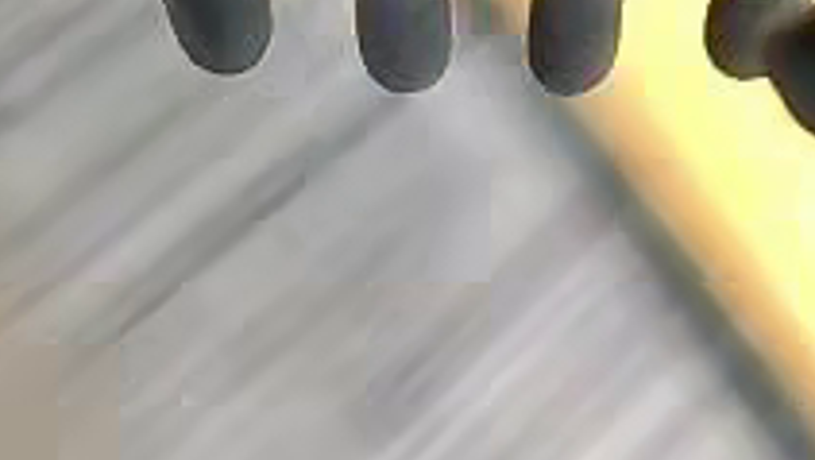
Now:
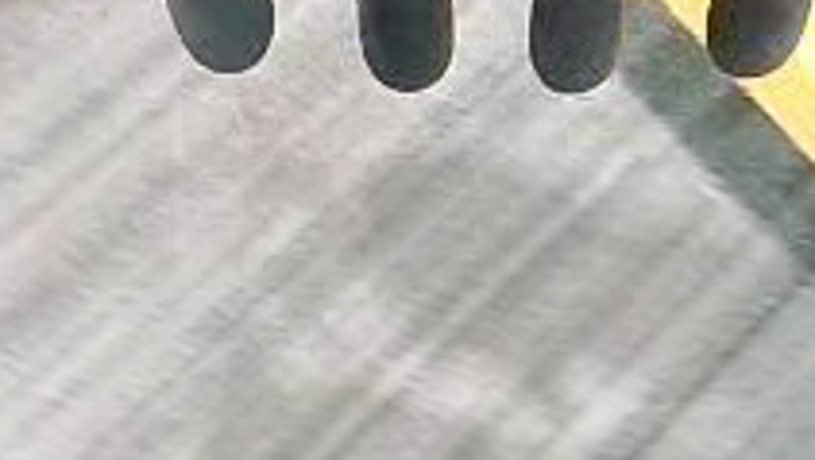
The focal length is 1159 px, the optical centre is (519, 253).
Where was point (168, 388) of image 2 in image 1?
out of view
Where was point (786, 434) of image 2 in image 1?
[401, 190]
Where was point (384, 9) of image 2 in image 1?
on the gripper
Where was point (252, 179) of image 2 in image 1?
out of view
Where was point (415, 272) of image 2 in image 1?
out of view
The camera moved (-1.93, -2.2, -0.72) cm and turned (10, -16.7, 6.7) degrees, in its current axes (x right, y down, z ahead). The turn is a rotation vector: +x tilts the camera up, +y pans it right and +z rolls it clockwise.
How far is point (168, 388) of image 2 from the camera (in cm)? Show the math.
Match in image 1: out of view, so can't triangulate
Depth by eye ≈ 52.1 cm
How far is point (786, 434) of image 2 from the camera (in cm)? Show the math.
Match in image 1: (401, 190)
Lens distortion: small
Corrected for the turn = (401, 190) rotated by (-10, 16.7, -6.7) degrees = (748, 389)
Disparity in y = 389 - 434 = -45 px
Pixels from centre = 389 - 253 = 136 px
Depth = (focal length · move down - pixels from centre · move ahead) / disparity = (1159 · (-2.2) - 136 · (-0.72)) / (-45) = (-2549.8 - (-97.92)) / (-45) = -2451.88 / (-45) = 54.5 cm
